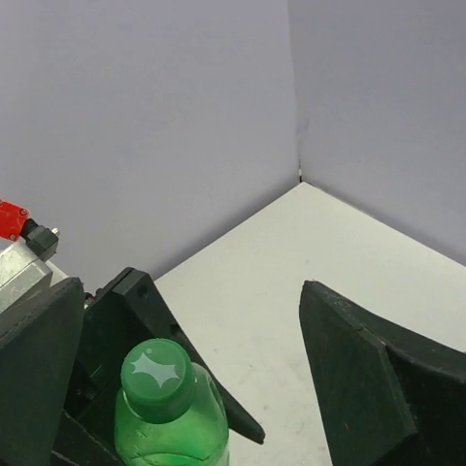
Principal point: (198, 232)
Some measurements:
Taking the point where the gripper's fingers meet when closed as the origin, give the x, y, z location of the green bottle in centimetres along the camera axes, x right, y down, z forward. (-0.9, 6.4, 3.3)
